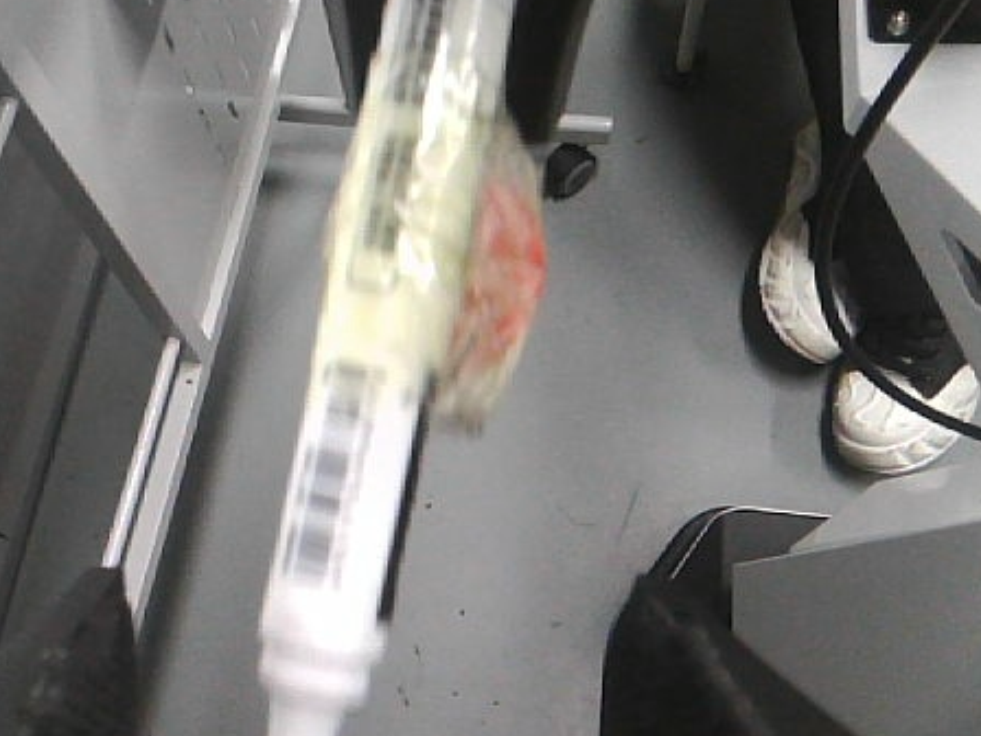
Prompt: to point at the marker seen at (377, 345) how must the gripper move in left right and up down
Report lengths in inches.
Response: right by 0.0 in, up by 1.2 in

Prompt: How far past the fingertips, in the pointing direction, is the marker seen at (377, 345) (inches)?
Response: 0.4 in

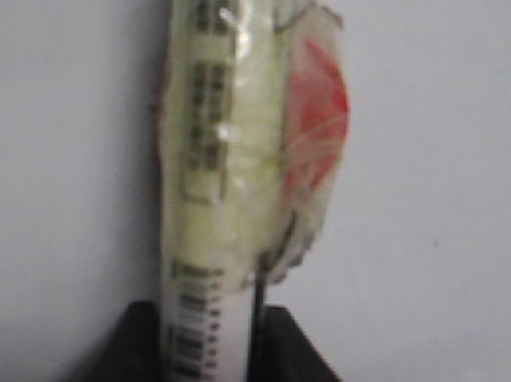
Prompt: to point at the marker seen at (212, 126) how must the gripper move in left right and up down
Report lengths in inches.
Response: right by 0.0 in, up by 1.8 in

